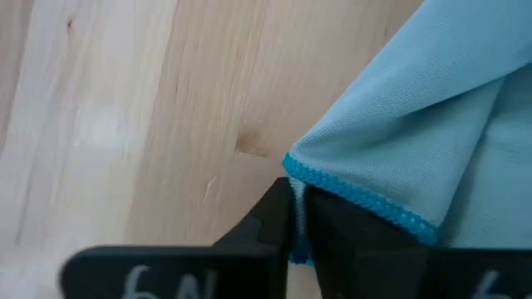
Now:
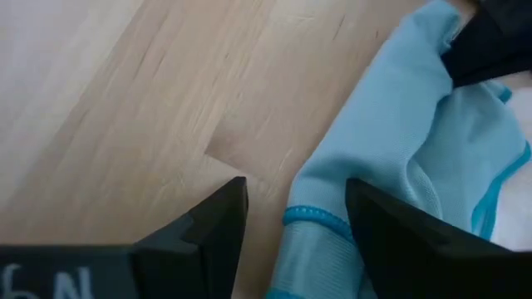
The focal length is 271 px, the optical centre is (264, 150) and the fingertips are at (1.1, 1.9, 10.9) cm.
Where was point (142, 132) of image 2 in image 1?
[187, 146]
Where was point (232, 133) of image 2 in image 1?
[256, 126]
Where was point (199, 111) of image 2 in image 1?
[225, 116]
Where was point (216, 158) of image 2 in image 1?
[244, 152]
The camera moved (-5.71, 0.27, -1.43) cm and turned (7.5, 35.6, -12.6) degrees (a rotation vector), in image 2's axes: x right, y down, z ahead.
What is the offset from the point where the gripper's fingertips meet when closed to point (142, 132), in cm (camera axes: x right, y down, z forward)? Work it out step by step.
Same point in image 1: (187, 146)
Lens distortion: small
Without the rotation = (187, 146) rotated by (-7.5, -35.6, 12.6) degrees = (-75, 138)
Shift in x = -75 − 142 = -217 px
Pixels from centre = -75 − 264 = -339 px
Depth = (focal length × move right − pixels from centre × move ahead) ÷ shift = (271 × (-5.71) − (-339) × (-1.43)) ÷ (-217) = (-1547.41 − 484.77) ÷ (-217) = -2032.18 ÷ (-217) = 9.4 cm
Right of the camera = (x − centre x) × depth ÷ focal length = (142 − 264) × 9.4 ÷ 271 = -4.2 cm
Down from the camera = (y − centre y) × depth ÷ focal length = (132 − 150) × 9.4 ÷ 271 = -0.6 cm
From the fingertips = (right, down, depth) − fingertips = (-4.2, -0.6, 9.4) − (1.1, 1.9, 10.9) = (-5.3, -2.5, -1.5) cm
Between the fingers? no
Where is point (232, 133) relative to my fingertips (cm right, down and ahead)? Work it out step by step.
Same point in image 1: (256, 126)
Lens distortion: small
Without the rotation = (256, 126) rotated by (-7.5, -35.6, 12.6) degrees = (63, 137)
Shift in x = 63 − 232 = -169 px
Pixels from centre = 63 − 264 = -201 px
Depth = (focal length × move right − pixels from centre × move ahead) ÷ shift = (271 × (-5.71) − (-201) × (-1.43)) ÷ (-169) = (-1547.41 − 287.43) ÷ (-169) = -1834.84 ÷ (-169) = 10.9 cm
Right of the camera = (x − centre x) × depth ÷ focal length = (232 − 264) × 10.9 ÷ 271 = -1.3 cm
Down from the camera = (y − centre y) × depth ÷ focal length = (133 − 150) × 10.9 ÷ 271 = -0.7 cm
From the fingertips = (right, down, depth) − fingertips = (-1.3, -0.7, 10.9) − (1.1, 1.9, 10.9) = (-2.4, -2.6, 0.0) cm
Between the fingers? no
